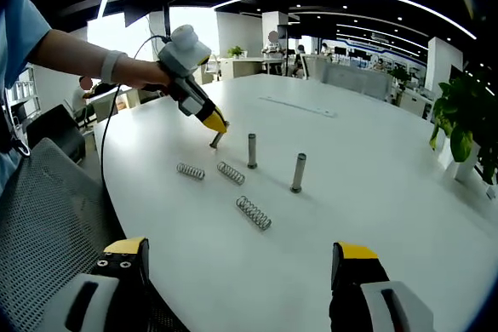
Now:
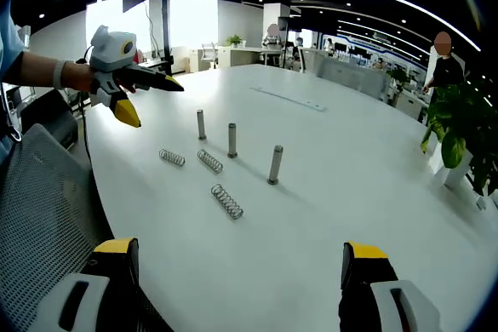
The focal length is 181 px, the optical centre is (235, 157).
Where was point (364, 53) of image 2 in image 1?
[364, 54]
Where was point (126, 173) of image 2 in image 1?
[143, 188]
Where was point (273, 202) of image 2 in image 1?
[299, 209]
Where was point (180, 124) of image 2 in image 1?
[195, 137]
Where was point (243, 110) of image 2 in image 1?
[255, 120]
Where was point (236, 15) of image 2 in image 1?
[235, 26]
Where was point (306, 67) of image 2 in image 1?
[310, 74]
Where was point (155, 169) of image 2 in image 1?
[173, 184]
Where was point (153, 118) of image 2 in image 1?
[166, 132]
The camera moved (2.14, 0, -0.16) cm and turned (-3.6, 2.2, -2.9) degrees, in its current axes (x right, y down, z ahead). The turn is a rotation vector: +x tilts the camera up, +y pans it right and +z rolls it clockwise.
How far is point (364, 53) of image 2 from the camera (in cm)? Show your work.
Match in image 1: (364, 54)
Lens distortion: too large to triangulate
Depth by eye ≈ 364.1 cm
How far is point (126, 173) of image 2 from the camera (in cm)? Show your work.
Match in image 1: (143, 188)
Lens distortion: too large to triangulate
Depth by eye ≈ 26.5 cm
